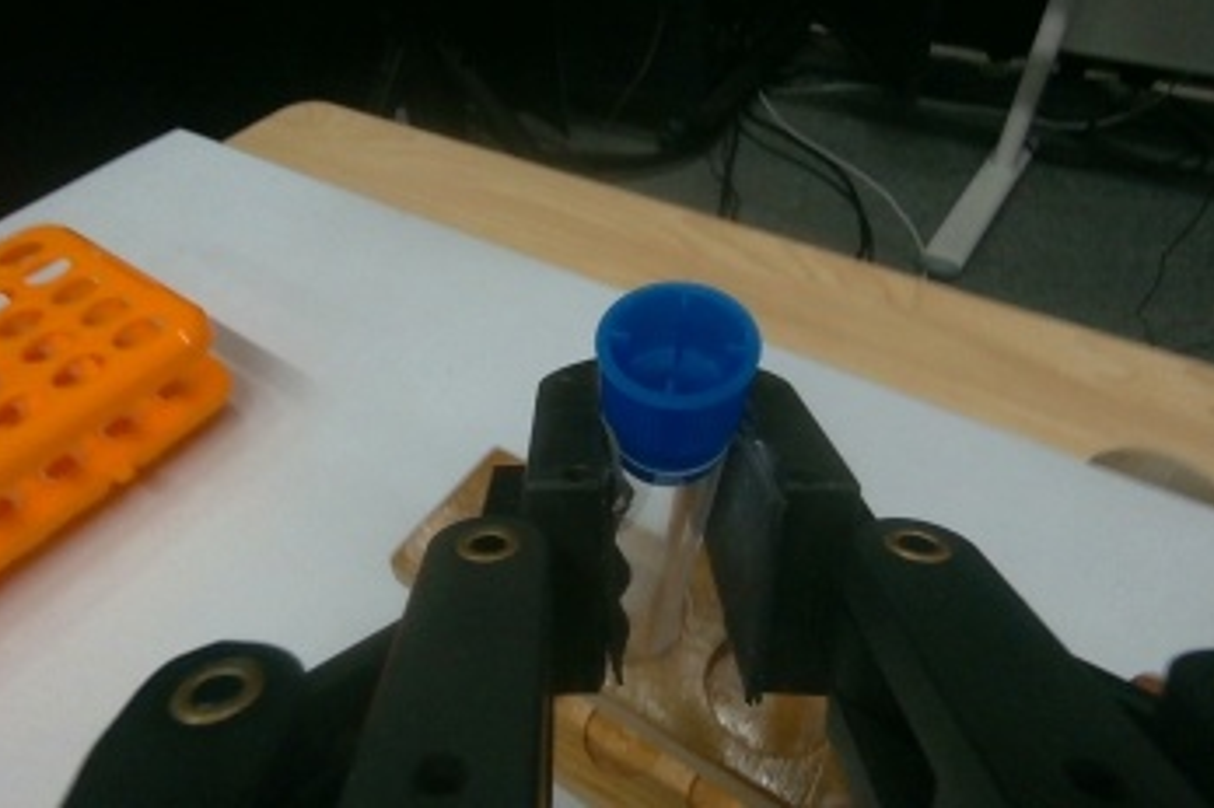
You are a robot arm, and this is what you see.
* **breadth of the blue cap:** 1.5 cm.
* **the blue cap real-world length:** 2.2 cm.
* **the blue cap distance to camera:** 8.2 cm.
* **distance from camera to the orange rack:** 25.8 cm.
